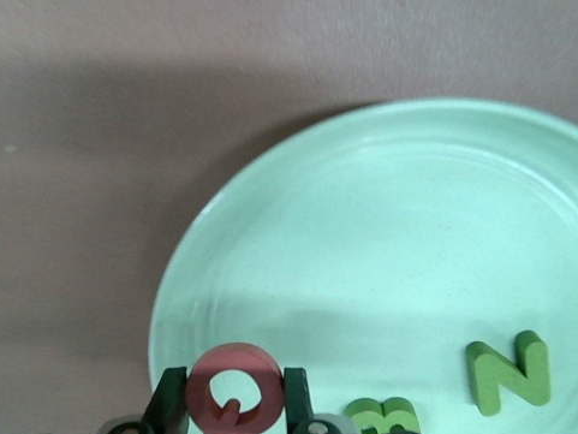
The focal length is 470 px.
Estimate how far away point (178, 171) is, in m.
0.179
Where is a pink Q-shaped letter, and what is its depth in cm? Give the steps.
Position in the image: (226, 424)
Edges: (187, 410), (281, 377)
Span in pixels = sqrt((281 - 187)^2 + (410 - 377)^2) = 100 px
True span: about 3.2 cm
Depth = focal length * true span / span in pixels = 470 * 3.2 / 100 = 15.0 cm
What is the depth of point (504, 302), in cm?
18.4
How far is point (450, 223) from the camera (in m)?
0.175
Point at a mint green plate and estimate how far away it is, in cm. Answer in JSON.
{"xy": [401, 233], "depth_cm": 17.7}
